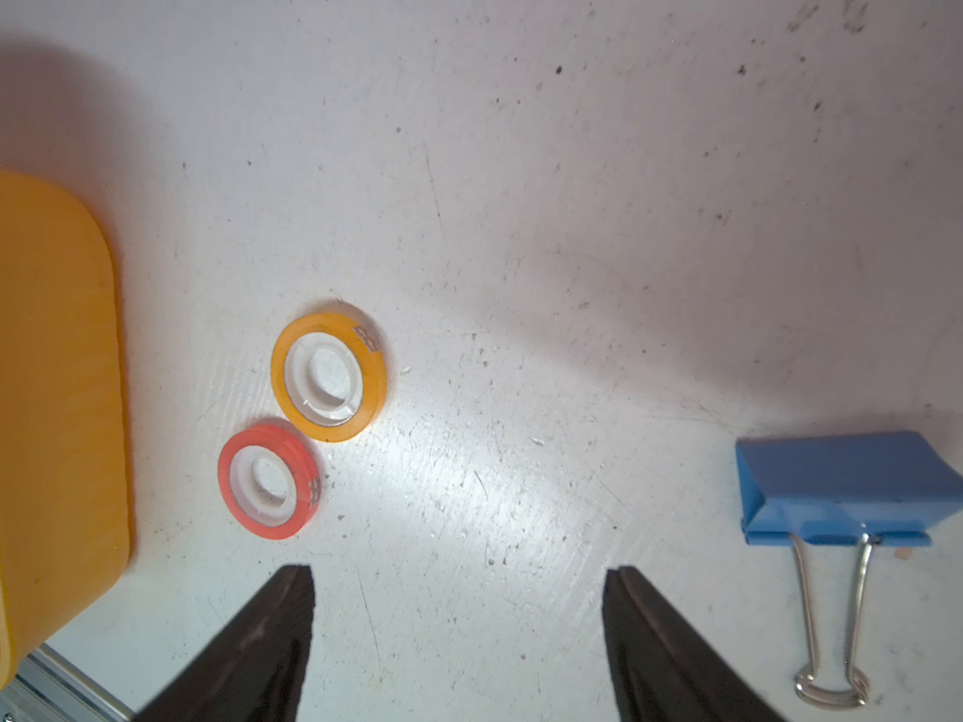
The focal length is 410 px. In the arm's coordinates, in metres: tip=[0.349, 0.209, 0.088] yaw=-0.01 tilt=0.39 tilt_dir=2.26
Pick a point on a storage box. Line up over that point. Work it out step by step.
Storage box: at (45, 376)
Spot straight below the gripper: (520, 459)
Error right in the picture ≈ -0.207 m
Error up in the picture ≈ 0.027 m
Picture right, in the arm's axes = (cos(yaw), sin(yaw)) = (cos(-0.01), sin(-0.01)) = (1.000, -0.010)
Picture up, in the arm's axes = (-sin(yaw), cos(yaw)) = (0.010, 1.000)
Move = error right * picture right + error up * picture up = -0.207 * (1.000, -0.010) + 0.027 * (0.010, 1.000) = (-0.207, 0.029) m
Goal = tip + move = (0.349, 0.209) + (-0.207, 0.029) = (0.142, 0.238) m
Distance to move = sqrt((-0.207)^2 + 0.029^2) = 0.209 m
Lined up already (within 0.02 m)? 0.209 >= 0.02, so no
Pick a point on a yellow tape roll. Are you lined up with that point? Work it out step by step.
Yellow tape roll: at (368, 387)
Spot straight below the gripper: (520, 459)
Error right in the picture ≈ -0.065 m
Error up in the picture ≈ 0.025 m
Picture right, in the arm's axes = (cos(yaw), sin(yaw)) = (cos(-0.01), sin(-0.01)) = (1.000, -0.010)
Picture up, in the arm's axes = (-sin(yaw), cos(yaw)) = (0.010, 1.000)
Move = error right * picture right + error up * picture up = -0.065 * (1.000, -0.010) + 0.025 * (0.010, 1.000) = (-0.065, 0.026) m
Goal = tip + move = (0.349, 0.209) + (-0.065, 0.026) = (0.284, 0.235) m
Distance to move = sqrt((-0.065)^2 + 0.026^2) = 0.070 m
Lined up (within 0.02 m)? 0.070 >= 0.02, so no
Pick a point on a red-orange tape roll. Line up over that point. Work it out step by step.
Red-orange tape roll: at (301, 478)
Spot straight below the gripper: (520, 459)
Error right in the picture ≈ -0.103 m
Error up in the picture ≈ -0.018 m
Picture right, in the arm's axes = (cos(yaw), sin(yaw)) = (cos(-0.01), sin(-0.01)) = (1.000, -0.010)
Picture up, in the arm's axes = (-sin(yaw), cos(yaw)) = (0.010, 1.000)
Move = error right * picture right + error up * picture up = -0.103 * (1.000, -0.010) + (-0.018) * (0.010, 1.000) = (-0.103, -0.017) m
Goal = tip + move = (0.349, 0.209) + (-0.103, -0.017) = (0.246, 0.192) m
Distance to move = sqrt((-0.103)^2 + (-0.017)^2) = 0.104 m
Lined up already (within 0.02 m)? 0.104 >= 0.02, so no
